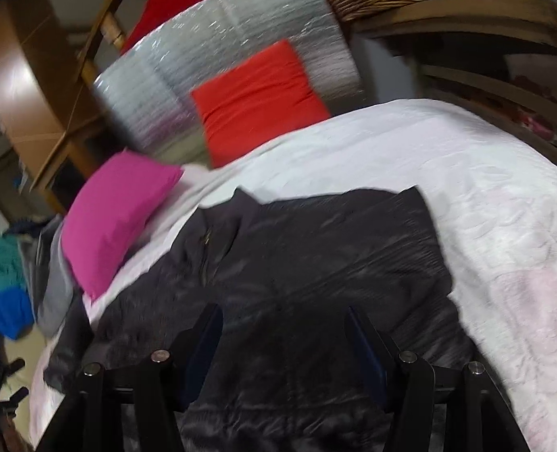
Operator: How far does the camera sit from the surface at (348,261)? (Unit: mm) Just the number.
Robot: 210
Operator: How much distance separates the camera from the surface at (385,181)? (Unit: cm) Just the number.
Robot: 31.0
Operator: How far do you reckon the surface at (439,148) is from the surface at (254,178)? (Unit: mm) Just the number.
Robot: 344
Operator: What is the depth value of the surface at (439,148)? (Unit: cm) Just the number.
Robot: 31.2
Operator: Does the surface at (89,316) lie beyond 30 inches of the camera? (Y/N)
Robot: N
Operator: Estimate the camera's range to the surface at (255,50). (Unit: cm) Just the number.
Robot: 72.4
